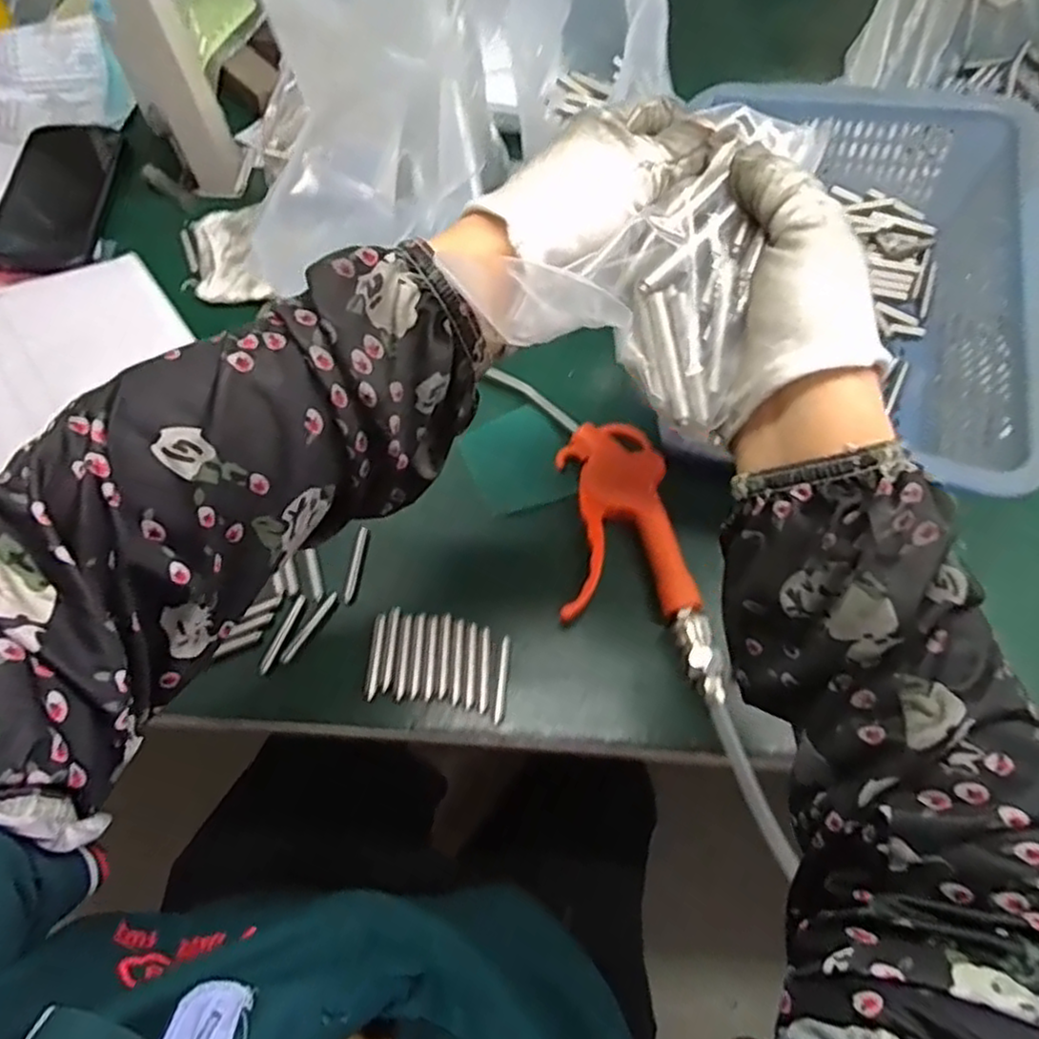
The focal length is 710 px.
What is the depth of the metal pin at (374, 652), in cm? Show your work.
Opposite edges: (381, 614), (369, 701)
Real size: about 5.1 cm
Size in the image = sqrt((381 - 369)^2 + (701 - 614)^2) = 88 px
Depth = focal length * real size / size in the image = 710 * 5.1 / 88 = 41.1 cm
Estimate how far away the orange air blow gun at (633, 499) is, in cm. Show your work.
Opposite edges: (622, 423), (708, 705)
Real size: about 18.0 cm
Size in the image = sqrt((708 - 622)^2 + (705 - 423)^2) = 295 px
Depth = focal length * real size / size in the image = 710 * 18.0 / 295 = 43.3 cm
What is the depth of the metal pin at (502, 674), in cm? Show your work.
Opposite edges: (507, 636), (497, 725)
Real size: about 5.2 cm
Size in the image = sqrt((507 - 497)^2 + (725 - 636)^2) = 90 px
Depth = focal length * real size / size in the image = 710 * 5.2 / 90 = 41.0 cm
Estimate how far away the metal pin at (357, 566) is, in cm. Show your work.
Opposite edges: (364, 527), (348, 605)
Real size: about 5.0 cm
Size in the image = sqrt((364 - 348)^2 + (605 - 527)^2) = 80 px
Depth = focal length * real size / size in the image = 710 * 5.0 / 80 = 44.4 cm
